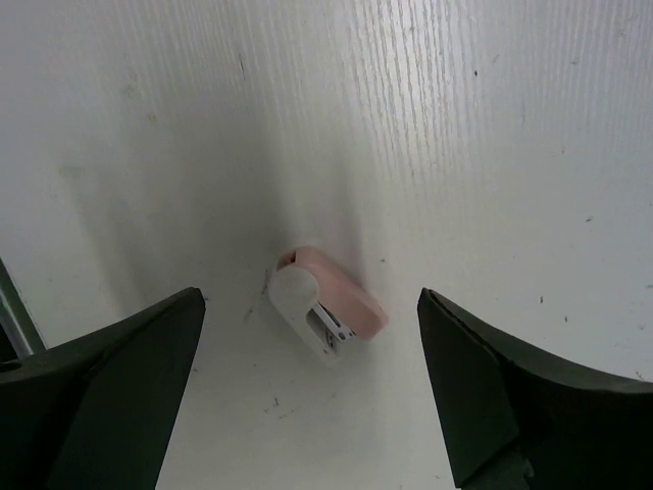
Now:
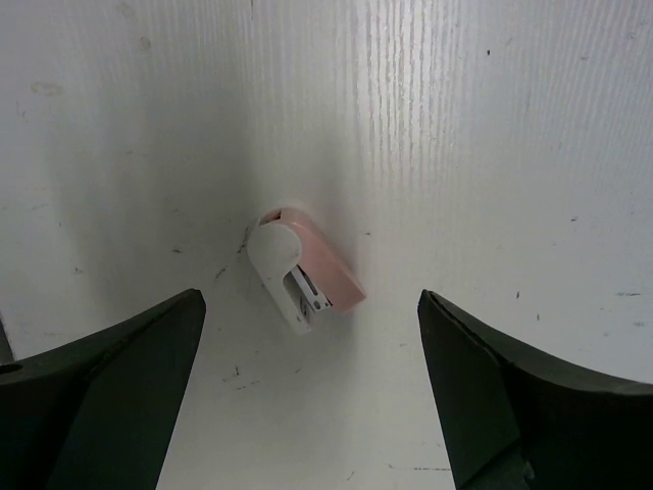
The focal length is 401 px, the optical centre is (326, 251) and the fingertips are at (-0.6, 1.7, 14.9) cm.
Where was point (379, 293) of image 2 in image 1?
[401, 316]
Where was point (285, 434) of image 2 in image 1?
[328, 455]
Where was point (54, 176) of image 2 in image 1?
[89, 245]
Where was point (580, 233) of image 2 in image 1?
[595, 232]
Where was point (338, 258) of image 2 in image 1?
[355, 289]
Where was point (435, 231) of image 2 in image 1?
[447, 249]
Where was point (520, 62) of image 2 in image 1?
[510, 77]
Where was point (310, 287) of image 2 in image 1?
[333, 320]
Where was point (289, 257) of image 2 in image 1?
[308, 296]
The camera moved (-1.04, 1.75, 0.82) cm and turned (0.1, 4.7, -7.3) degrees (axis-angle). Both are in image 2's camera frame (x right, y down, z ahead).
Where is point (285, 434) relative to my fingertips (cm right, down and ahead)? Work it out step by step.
In image 1: (328, 455)
Lens distortion: small
Corrected for the turn = (328, 455) rotated by (-0.1, -4.7, 7.3) degrees = (269, 454)
Shift in y = 454 - 434 = 20 px
Pixels from centre = 454 - 251 = 203 px
Depth = (focal length · move down - pixels from centre · move ahead) / shift = (401 · 1.75 - 203 · 0.82) / 20 = (701.75 - 166.46) / 20 = 535.29 / 20 = 26.8 cm
Right of the camera = (x - centre x) · depth / focal length = (285 - 326) · 26.8 / 401 = -2.7 cm
Down from the camera = (y - centre y) · depth / focal length = (434 - 251) · 26.8 / 401 = 12.2 cm
Offset = (right, down, depth) - fingertips = (-2.7, 12.2, 26.8) - (-0.6, 1.7, 14.9) = (-2.1, 10.5, 11.9) cm
Between the fingers? no
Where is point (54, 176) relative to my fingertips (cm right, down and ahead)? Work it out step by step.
In image 1: (89, 245)
Lens distortion: small
Corrected for the turn = (89, 245) rotated by (-0.1, -4.7, 7.3) degrees = (45, 212)
Shift in y = 212 - 176 = 36 px
Pixels from centre = 212 - 251 = -39 px
Depth = (focal length · move down - pixels from centre · move ahead) / shift = (401 · 1.75 - (-39) · 0.82) / 36 = (701.75 - (-31.98)) / 36 = 733.73 / 36 = 20.4 cm
Right of the camera ≈ -14.1 cm
Down from the camera ≈ -3.9 cm
Offset = (right, down, depth) - fingertips = (-14.1, -3.9, 20.4) - (-0.6, 1.7, 14.9) = (-13.5, -5.6, 5.5) cm
Between the fingers? no
